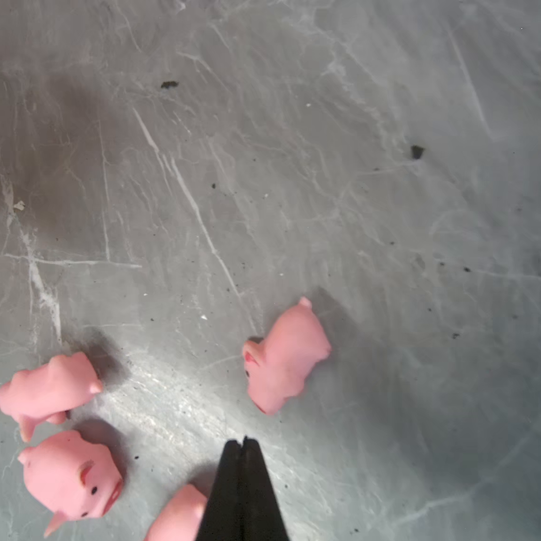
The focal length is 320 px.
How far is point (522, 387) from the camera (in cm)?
14.3
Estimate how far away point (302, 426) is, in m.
0.157
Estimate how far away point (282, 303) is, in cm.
16.5
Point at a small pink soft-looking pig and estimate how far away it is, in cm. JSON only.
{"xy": [281, 360], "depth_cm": 13.5}
